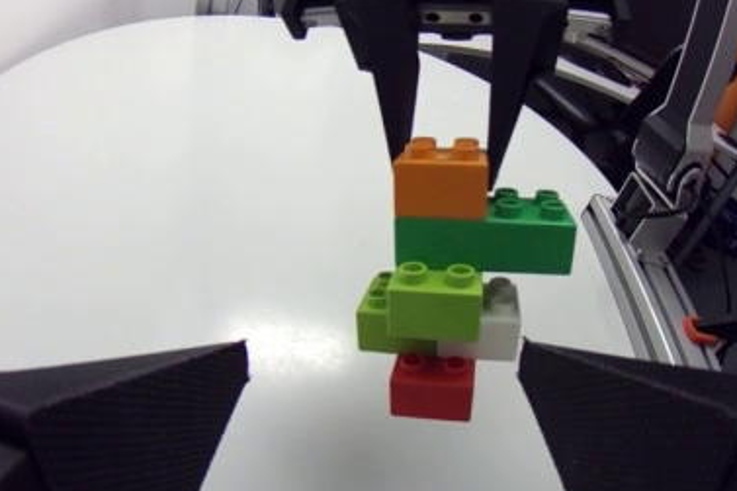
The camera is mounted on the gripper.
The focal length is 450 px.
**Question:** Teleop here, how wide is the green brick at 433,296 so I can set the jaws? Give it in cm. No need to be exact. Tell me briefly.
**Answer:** Roughly 3 centimetres.

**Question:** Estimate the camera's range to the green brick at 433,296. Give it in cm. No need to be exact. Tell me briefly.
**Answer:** Close to 14 centimetres.

